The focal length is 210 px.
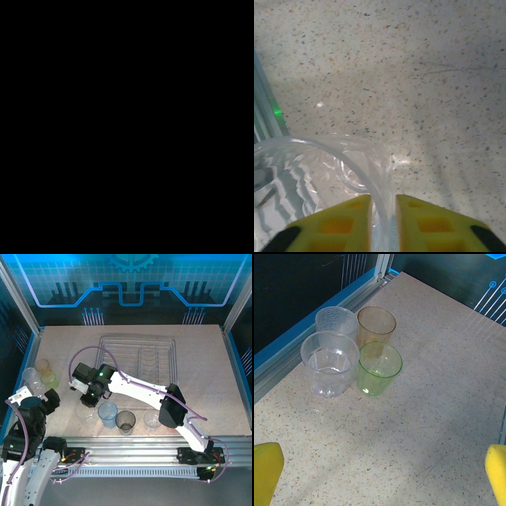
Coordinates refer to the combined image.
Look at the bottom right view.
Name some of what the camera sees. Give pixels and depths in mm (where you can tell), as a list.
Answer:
- ribbed clear cup [329,364]
- green cup [379,367]: 392 mm
- amber cup [376,324]: 426 mm
- textured clear cup [336,320]

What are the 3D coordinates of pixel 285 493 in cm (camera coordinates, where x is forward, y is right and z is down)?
(26.7, -12.4, 14.9)

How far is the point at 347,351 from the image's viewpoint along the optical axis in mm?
337

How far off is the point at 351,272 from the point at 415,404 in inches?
15.33

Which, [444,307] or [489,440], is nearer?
[489,440]

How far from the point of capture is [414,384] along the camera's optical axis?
415 millimetres

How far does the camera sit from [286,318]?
0.40m

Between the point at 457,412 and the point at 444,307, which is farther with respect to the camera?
the point at 444,307

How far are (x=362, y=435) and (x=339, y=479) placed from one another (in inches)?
2.83

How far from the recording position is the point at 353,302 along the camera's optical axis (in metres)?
0.53

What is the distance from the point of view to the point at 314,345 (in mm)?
320

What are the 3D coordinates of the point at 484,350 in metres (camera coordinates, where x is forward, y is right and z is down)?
(0.531, 0.274, -0.078)

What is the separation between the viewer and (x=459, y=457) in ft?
1.16

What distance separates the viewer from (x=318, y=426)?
1.065 feet

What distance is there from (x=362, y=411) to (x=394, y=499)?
14.3 cm

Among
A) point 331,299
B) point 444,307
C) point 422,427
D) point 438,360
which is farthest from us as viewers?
point 444,307

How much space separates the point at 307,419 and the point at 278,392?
0.07 meters

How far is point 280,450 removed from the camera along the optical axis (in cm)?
9.3
